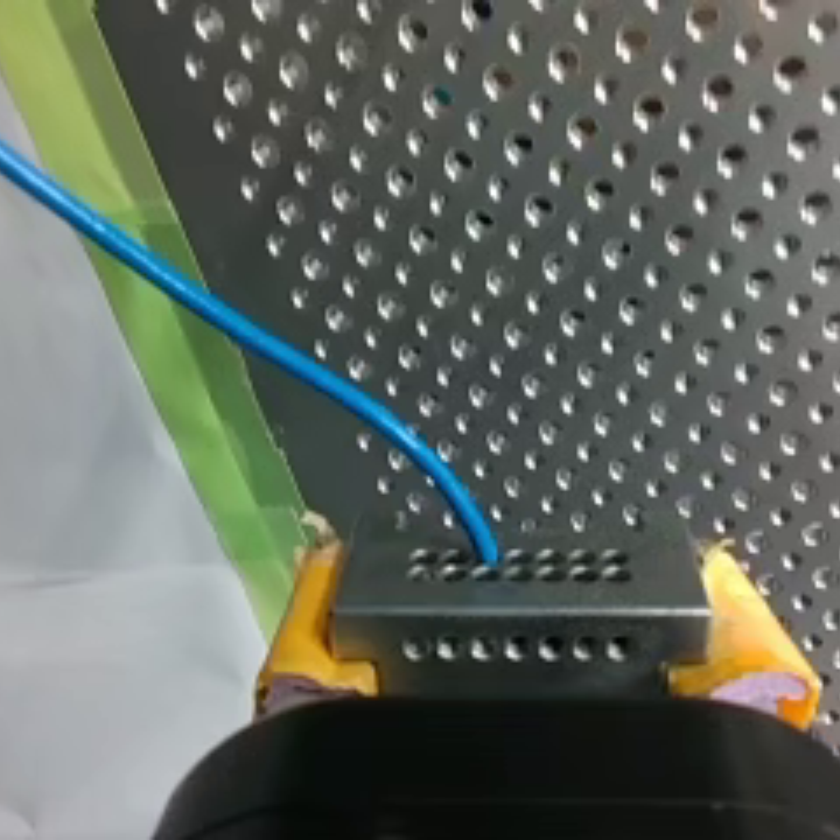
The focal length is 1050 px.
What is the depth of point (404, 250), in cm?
34.4
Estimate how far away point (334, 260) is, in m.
0.35
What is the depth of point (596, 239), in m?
0.33
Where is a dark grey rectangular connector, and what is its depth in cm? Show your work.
Location: (565, 621)
Opposite edges: (334, 606), (708, 610)
Span in the image = sqrt((708 - 334)^2 + (610 - 606)^2) = 374 px
Actual span ≈ 4.0 cm
Distance = focal length * actual span / span in the image = 1050 * 4.0 / 374 = 11.2 cm
